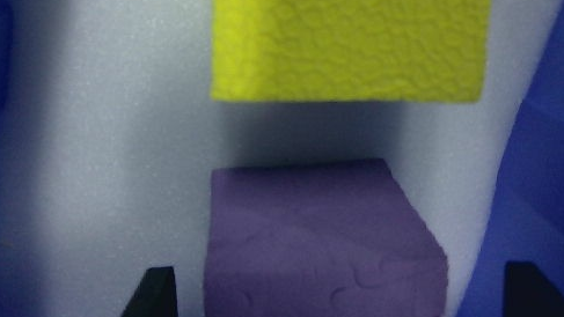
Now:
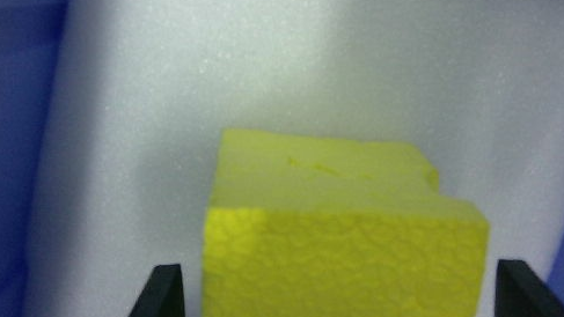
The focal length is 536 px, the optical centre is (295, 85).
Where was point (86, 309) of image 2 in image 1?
[79, 59]
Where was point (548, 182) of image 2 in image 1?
out of view
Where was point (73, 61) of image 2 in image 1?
out of view
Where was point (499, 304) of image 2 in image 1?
on the gripper
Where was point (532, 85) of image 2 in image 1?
out of view
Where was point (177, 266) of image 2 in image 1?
on the gripper
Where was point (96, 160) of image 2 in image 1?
out of view
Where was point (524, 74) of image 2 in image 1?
out of view
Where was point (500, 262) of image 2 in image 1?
on the gripper
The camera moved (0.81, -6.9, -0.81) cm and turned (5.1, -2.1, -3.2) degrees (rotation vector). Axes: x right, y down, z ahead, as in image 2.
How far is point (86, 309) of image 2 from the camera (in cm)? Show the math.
Match in image 1: (79, 59)
Lens distortion: small
With the camera's turn undone = (79, 59) rotated by (-5.1, 2.1, 3.2) degrees = (102, 95)
Shift in y = 95 - 309 = -214 px
Pixels from centre = 95 - 85 = 10 px
Depth = (focal length * move down - pixels from centre * move ahead) / shift = (536 * (-6.9) - 10 * (-0.81)) / (-214) = (-3698.4 - (-8.1)) / (-214) = -3690.3 / (-214) = 17.2 cm
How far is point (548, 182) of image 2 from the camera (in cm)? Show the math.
Match in image 1: out of view, so can't triangulate
Depth ~ 17.6 cm
